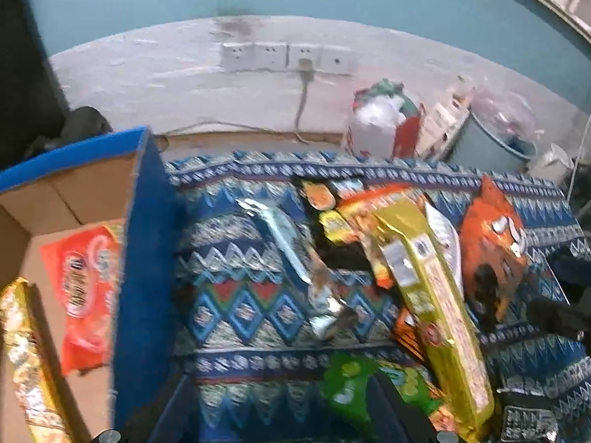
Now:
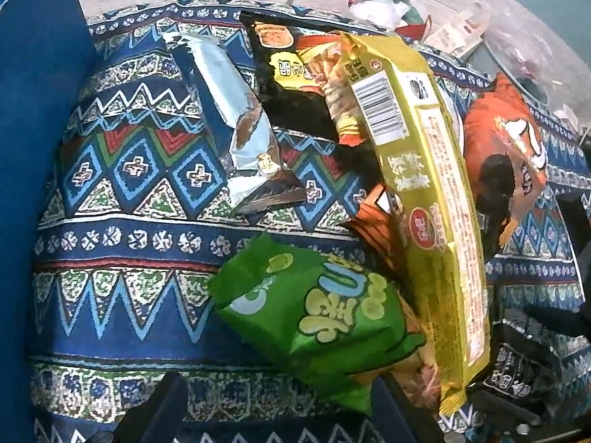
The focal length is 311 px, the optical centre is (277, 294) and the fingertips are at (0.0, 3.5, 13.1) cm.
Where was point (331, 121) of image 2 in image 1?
[367, 261]
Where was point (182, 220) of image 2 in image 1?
[283, 347]
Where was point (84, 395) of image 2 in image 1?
out of view
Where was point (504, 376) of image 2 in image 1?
[515, 430]
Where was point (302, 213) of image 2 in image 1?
[357, 331]
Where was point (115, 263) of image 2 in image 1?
[245, 380]
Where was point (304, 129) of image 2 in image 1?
[349, 267]
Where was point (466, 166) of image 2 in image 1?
[461, 278]
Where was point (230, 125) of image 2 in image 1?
[305, 281]
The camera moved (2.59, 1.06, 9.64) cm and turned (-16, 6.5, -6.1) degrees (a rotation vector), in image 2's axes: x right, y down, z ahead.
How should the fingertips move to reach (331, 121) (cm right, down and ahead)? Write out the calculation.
Match in image 1: (367, 261)
Lens distortion: too large to triangulate
Estimated depth ≈ 18.2 cm
Right of the camera ≈ 3.6 cm
Down from the camera ≈ -11.6 cm
From the fingertips = (right, down, depth) - fingertips = (3.6, -11.6, 18.2) - (0.0, 3.5, 13.1) = (3.6, -15.1, 5.1) cm
Between the fingers? no
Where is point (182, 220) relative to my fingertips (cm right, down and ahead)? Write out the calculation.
Match in image 1: (283, 347)
Lens distortion: too large to triangulate
Estimated depth ≈ 15.8 cm
Right of the camera ≈ -5.1 cm
Down from the camera ≈ -4.0 cm
From the fingertips = (right, down, depth) - fingertips = (-5.1, -4.0, 15.8) - (0.0, 3.5, 13.1) = (-5.1, -7.5, 2.7) cm
Between the fingers? no
